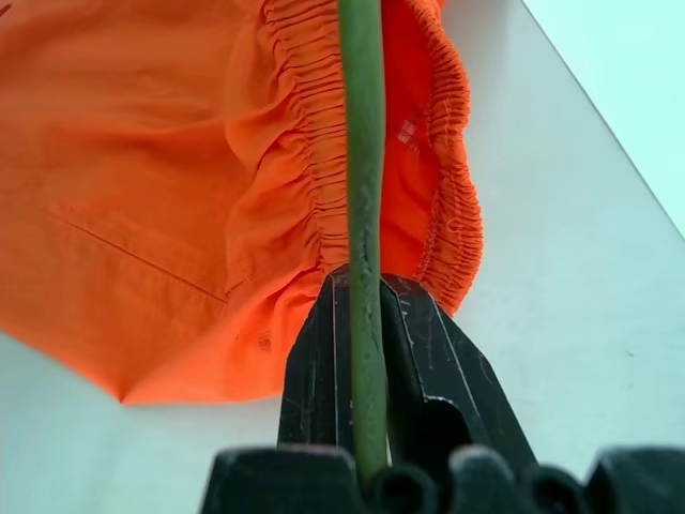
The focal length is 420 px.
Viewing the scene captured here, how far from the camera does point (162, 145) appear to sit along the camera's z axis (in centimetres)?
20.3

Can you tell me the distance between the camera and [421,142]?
12.0 cm

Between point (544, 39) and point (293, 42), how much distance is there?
234 millimetres

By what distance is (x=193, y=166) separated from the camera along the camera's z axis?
0.203m

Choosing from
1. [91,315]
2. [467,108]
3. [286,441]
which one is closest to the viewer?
[286,441]

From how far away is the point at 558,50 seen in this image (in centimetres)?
28.1

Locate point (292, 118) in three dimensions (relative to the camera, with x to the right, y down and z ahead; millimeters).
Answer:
(-14, -43, 131)

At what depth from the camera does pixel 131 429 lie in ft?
0.590

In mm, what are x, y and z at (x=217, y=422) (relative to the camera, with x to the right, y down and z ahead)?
(-52, 73, 184)

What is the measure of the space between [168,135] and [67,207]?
0.185 ft

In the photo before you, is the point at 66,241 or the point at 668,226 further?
the point at 668,226

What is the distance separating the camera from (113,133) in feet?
0.668

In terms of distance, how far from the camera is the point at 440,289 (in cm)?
11.9

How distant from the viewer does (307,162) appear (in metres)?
0.130

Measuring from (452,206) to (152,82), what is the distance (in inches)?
7.04

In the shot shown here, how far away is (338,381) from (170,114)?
190mm

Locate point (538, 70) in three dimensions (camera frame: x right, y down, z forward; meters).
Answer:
(0.132, -0.121, 0.274)

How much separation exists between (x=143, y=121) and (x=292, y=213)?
0.390 ft

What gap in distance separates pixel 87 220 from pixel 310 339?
0.169 metres

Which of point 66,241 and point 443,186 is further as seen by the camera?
point 66,241

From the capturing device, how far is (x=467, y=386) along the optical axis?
0.060 meters

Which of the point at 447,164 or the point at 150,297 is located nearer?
the point at 447,164

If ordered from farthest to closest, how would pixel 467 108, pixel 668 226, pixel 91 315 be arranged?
1. pixel 668 226
2. pixel 91 315
3. pixel 467 108
